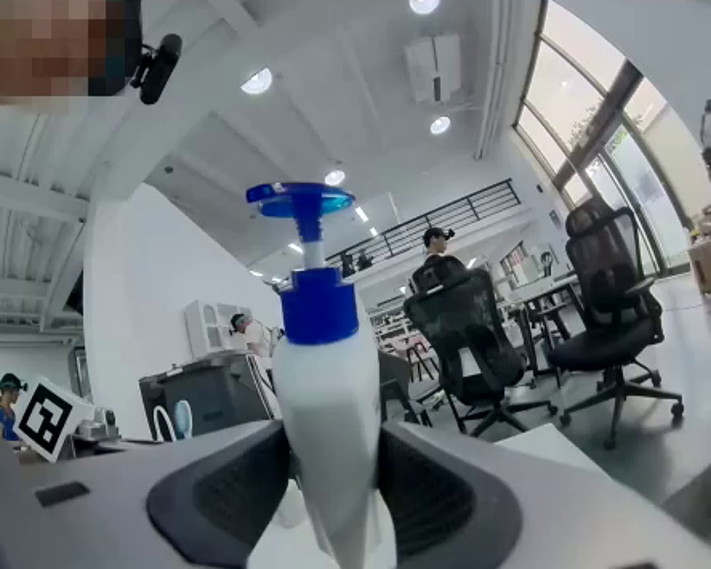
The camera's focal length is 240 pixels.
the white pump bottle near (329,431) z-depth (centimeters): 7.3
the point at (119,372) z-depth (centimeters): 95.4
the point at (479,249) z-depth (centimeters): 590.3
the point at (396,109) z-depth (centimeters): 498.8
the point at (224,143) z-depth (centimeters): 455.0
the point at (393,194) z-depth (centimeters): 680.3
